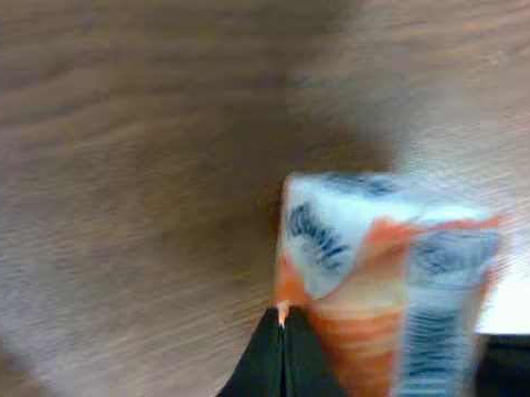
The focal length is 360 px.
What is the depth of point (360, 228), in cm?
7.5
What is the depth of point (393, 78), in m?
0.116
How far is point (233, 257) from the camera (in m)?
0.108
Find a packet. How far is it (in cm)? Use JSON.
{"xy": [390, 243], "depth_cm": 7.2}
